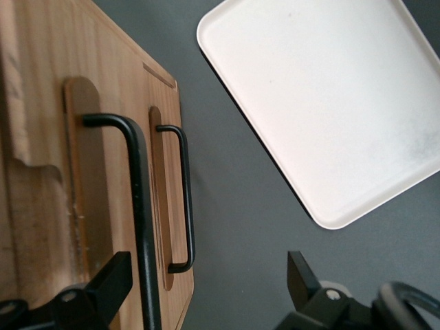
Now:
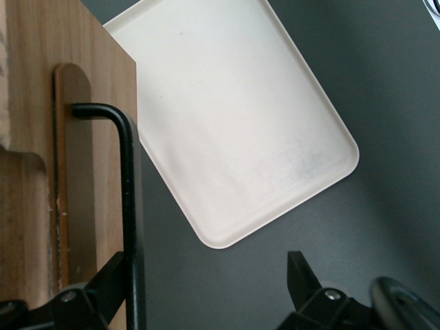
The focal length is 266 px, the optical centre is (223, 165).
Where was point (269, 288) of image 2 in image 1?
[381, 267]
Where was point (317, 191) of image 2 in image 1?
[432, 170]
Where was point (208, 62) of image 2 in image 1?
[318, 43]
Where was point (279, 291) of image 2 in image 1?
[391, 270]
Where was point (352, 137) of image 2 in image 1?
out of view
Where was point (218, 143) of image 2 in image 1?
[330, 126]
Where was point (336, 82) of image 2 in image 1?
out of view
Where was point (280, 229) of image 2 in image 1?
[392, 210]
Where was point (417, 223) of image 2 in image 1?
out of view
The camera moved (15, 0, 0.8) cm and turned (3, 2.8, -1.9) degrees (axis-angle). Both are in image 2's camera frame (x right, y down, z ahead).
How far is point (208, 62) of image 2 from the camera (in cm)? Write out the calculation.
In image 1: (318, 43)
Lens distortion: small
Corrected for the turn = (318, 43) rotated by (-3, -2.8, 1.9) degrees = (305, 64)
Disparity in x = 305 - 208 = 97 px
Pixels from centre = 305 - 223 = 82 px
Depth = (focal length * move right - pixels from centre * move ahead) / disparity = (266 * 15 - 82 * 0.8) / 97 = (3990 - 65.6) / 97 = 3924.4 / 97 = 40.5 cm
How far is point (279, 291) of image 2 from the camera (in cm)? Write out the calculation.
In image 1: (391, 270)
Lens distortion: small
Corrected for the turn = (391, 270) rotated by (-3, -2.8, 1.9) degrees = (373, 288)
Disparity in x = 373 - 279 = 94 px
Pixels from centre = 373 - 223 = 150 px
Depth = (focal length * move right - pixels from centre * move ahead) / disparity = (266 * 15 - 150 * 0.8) / 94 = (3990 - 120) / 94 = 3870 / 94 = 41.2 cm
